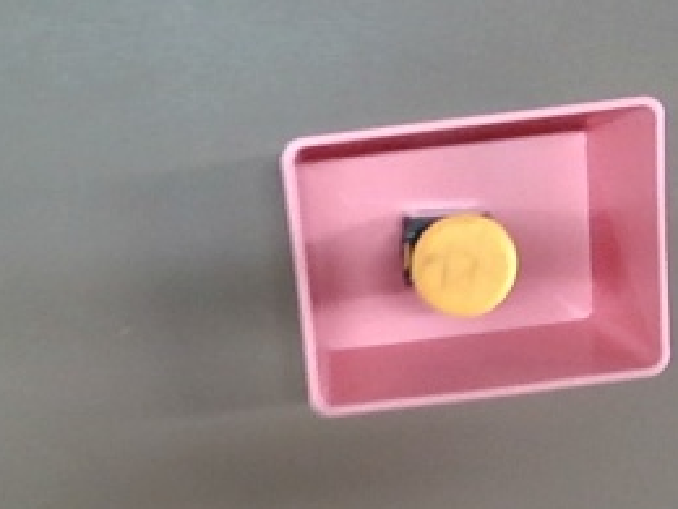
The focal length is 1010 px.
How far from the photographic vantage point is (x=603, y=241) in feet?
1.486

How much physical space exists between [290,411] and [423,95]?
0.505 feet

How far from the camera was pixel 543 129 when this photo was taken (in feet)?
1.449

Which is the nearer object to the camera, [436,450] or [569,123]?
[569,123]

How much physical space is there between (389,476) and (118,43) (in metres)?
0.231

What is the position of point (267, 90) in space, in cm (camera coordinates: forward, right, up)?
(44.7, -3.2, 7.0)

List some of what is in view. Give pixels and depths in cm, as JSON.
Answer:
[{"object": "pink bin", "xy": [486, 385], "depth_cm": 41.1}]

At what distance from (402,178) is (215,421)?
140mm

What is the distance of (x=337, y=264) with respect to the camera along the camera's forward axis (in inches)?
18.01

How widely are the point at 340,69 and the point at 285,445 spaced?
0.172 meters

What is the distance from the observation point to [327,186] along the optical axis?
0.453 m

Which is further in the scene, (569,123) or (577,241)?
(577,241)

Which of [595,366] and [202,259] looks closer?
[595,366]

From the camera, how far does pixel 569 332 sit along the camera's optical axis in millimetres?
460

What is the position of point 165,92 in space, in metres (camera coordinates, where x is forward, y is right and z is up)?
(0.443, -0.075, 0.069)

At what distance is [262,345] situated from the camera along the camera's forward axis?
462 millimetres

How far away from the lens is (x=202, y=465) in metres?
0.468

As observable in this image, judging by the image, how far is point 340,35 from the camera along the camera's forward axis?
0.446m
